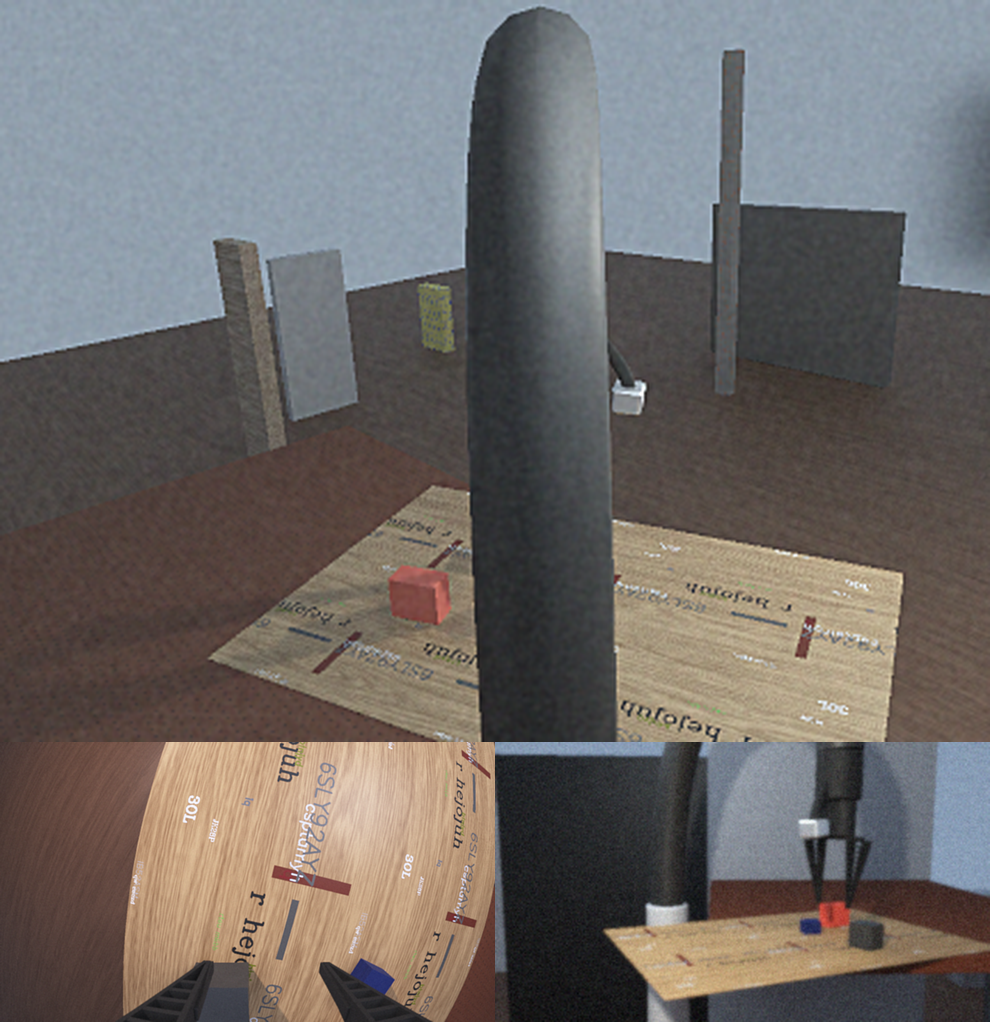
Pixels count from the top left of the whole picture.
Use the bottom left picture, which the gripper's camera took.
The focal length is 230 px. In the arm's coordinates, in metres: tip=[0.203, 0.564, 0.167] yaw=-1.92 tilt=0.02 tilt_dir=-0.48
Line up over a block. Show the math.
Block: pixel (227, 994)
Where the gripper would land: (261, 929)
Offset right in the image ≈ -0.023 m
Offset up in the image ≈ -0.035 m
Image right, in the arm's axes = (cos(yaw), sin(yaw)) = (cos(-1.92), sin(-1.92)) = (-0.342, -0.940)
Image up, in the arm's axes = (-sin(yaw), cos(yaw)) = (0.940, -0.342)
Move = offset right · image right + offset up · image up = -0.023 · (-0.342, -0.940) + (-0.035) · (0.940, -0.342) = (-0.025, 0.034) m
Goal = tip + move = (0.203, 0.564) + (-0.025, 0.034) = (0.178, 0.598) m
Distance to move = √((-0.025)² + 0.034²) = 0.042 m
Lined up before the move (within 0.02 m)? 0.042 ≥ 0.02, so no
